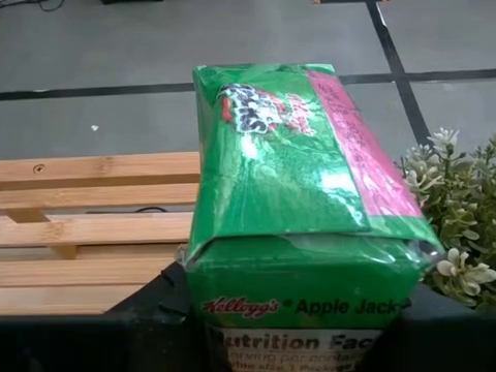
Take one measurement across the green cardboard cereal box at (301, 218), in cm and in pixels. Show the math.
Actual size ≈ 4.0 cm
Edge pixels: (193, 218), (424, 218)
Size in pixels = 424 - 193 = 231 px
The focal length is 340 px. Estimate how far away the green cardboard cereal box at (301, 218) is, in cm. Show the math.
Depth = focal length × actual size / size in pixels = 340 × 4.0 / 231 = 5.9 cm
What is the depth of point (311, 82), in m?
0.085
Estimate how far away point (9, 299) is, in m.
0.195
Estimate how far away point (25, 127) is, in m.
1.784
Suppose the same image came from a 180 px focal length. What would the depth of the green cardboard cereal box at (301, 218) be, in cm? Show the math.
Depth = focal length × actual size / size in pixels = 180 × 4.0 / 231 = 3.1 cm
